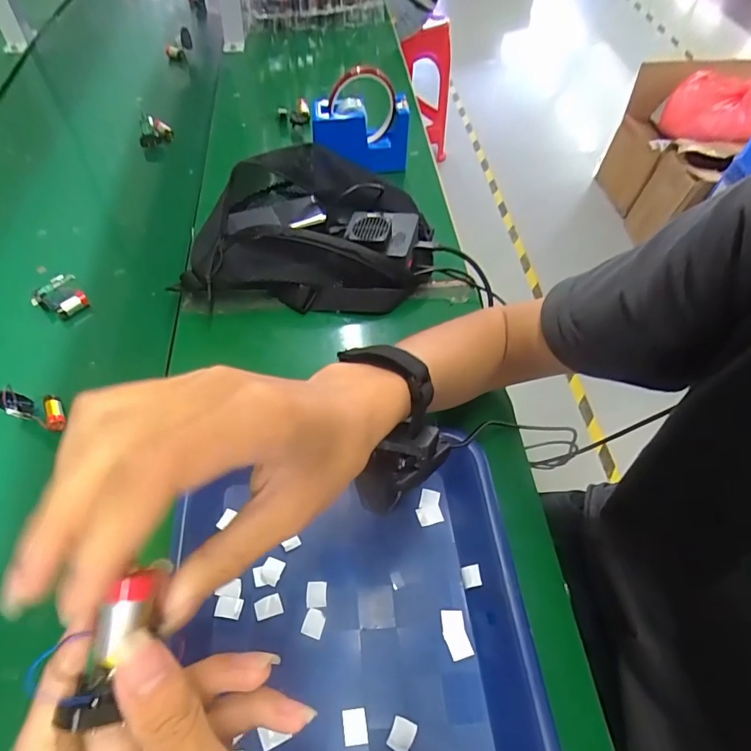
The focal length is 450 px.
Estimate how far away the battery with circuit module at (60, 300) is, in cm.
52.1
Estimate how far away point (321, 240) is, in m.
0.459
